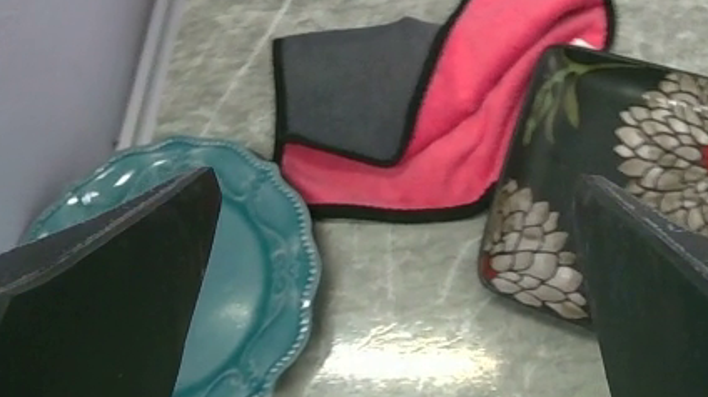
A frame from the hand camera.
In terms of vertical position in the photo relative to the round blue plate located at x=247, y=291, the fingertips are further up.
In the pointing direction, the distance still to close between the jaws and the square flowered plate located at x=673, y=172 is 17.2 centimeters.
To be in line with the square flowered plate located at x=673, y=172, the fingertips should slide 17.7 centimeters to the right.
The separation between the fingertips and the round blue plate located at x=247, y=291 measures 30.8 centimeters.
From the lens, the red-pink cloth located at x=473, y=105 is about 48.0 centimeters away.
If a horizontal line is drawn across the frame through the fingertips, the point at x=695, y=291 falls below it.
